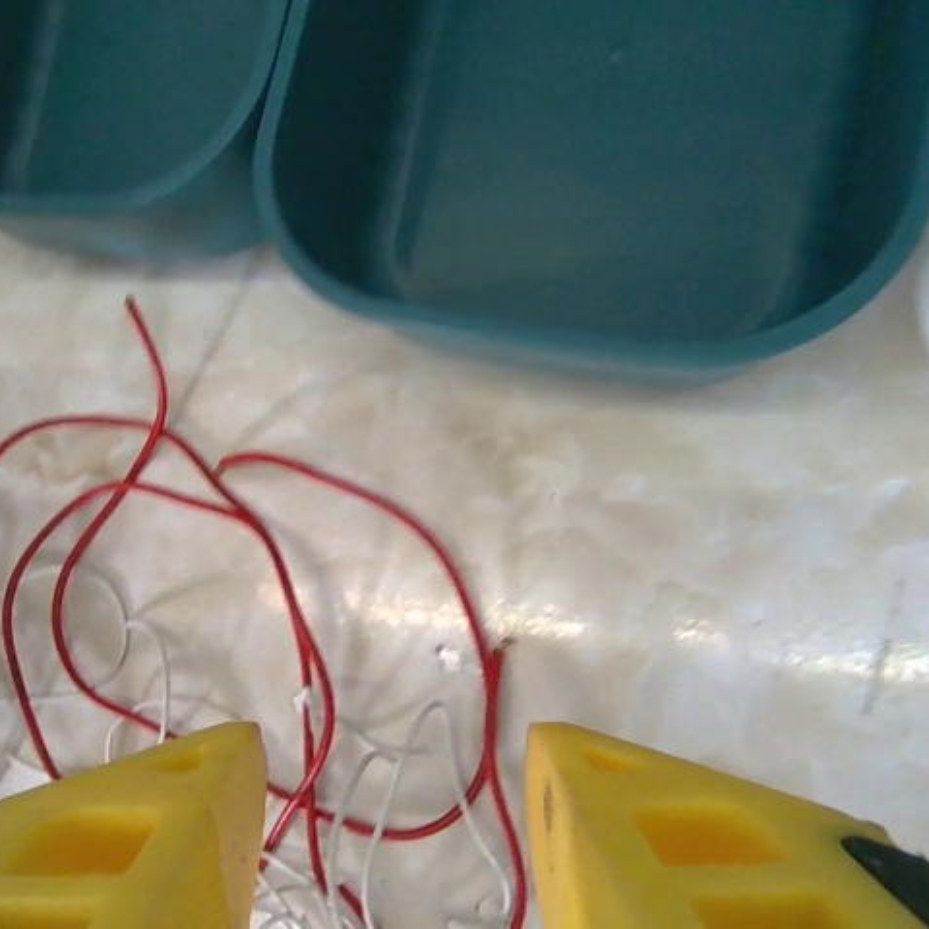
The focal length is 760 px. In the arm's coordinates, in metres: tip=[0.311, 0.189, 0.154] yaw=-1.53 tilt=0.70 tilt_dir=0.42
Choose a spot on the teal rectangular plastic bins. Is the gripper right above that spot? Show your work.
Teal rectangular plastic bins: pixel (622, 175)
Spot straight below the gripper: (534, 678)
Gap right in the picture ≈ 0.035 m
Gap up in the picture ≈ 0.157 m
Picture right, in the arm's axes = (cos(yaw), sin(yaw)) = (cos(-1.53), sin(-1.53)) = (0.041, -0.999)
Picture up, in the arm's axes = (-sin(yaw), cos(yaw)) = (0.999, 0.041)
Move = gap right × picture right + gap up × picture up = 0.035 × (0.041, -0.999) + 0.157 × (0.999, 0.041) = (0.158, -0.029) m
New position = tip + move = (0.311, 0.189) + (0.158, -0.029) = (0.469, 0.160) m
Distance to move = √(0.158² + (-0.029)²) = 0.161 m
Lined up (within 0.02 m)? 0.161 ≥ 0.02, so no
